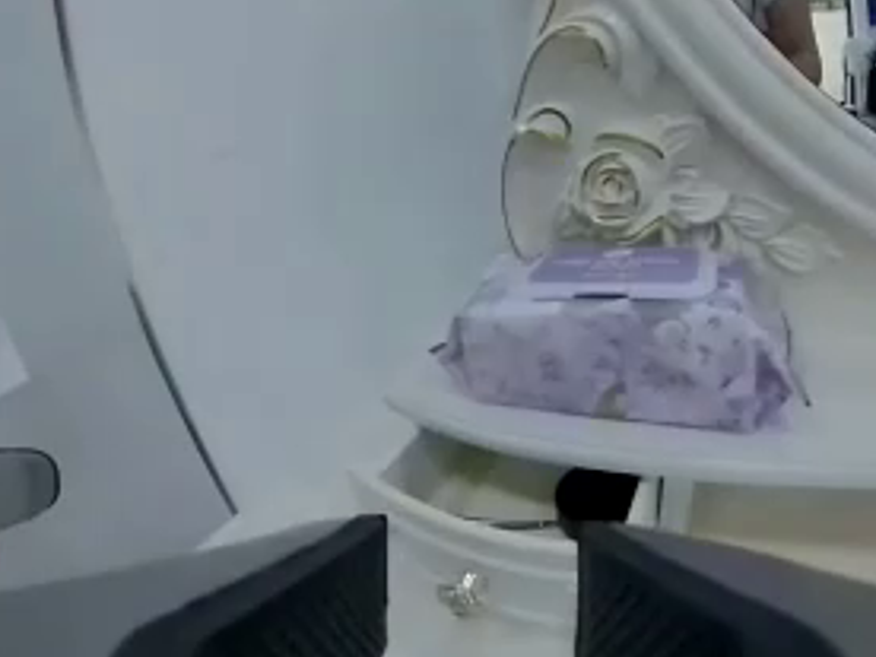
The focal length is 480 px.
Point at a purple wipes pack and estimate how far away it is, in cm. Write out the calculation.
Position in the image: (620, 338)
Edges: (459, 311), (784, 349)
Size in the image = √((784 - 459)² + (349 - 311)²) = 327 px
Actual size ≈ 15.0 cm
Distance from the camera = focal length · actual size / size in the image = 480 · 15.0 / 327 = 22.0 cm
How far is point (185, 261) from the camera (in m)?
0.67
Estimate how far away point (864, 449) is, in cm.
17.4
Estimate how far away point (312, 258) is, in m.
0.51
